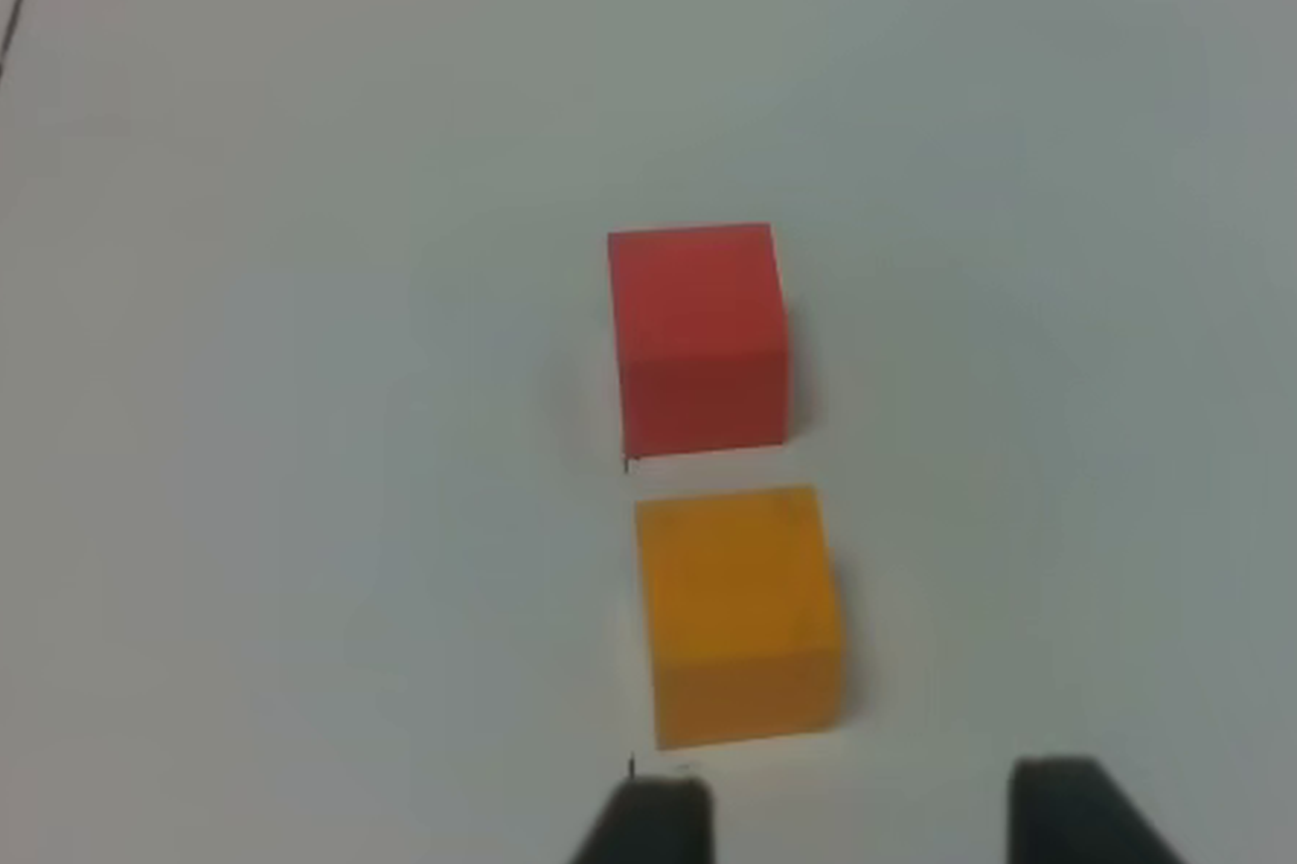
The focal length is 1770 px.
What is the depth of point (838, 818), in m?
0.37
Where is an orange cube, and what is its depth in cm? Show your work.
Pixel: (740, 609)
Edges: (733, 494), (756, 737)
Size in the image = √((756 − 733)² + (737 − 494)²) = 244 px
True size ≈ 5.2 cm
Depth = focal length × true size ÷ size in the image = 1770 × 5.2 ÷ 244 = 37.7 cm
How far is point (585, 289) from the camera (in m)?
0.47
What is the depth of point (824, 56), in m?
0.53
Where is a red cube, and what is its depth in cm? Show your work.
Pixel: (702, 327)
Edges: (694, 229), (711, 449)
Size in the image = √((711 − 694)² + (449 − 229)²) = 221 px
True size ≈ 5.3 cm
Depth = focal length × true size ÷ size in the image = 1770 × 5.3 ÷ 221 = 42.4 cm
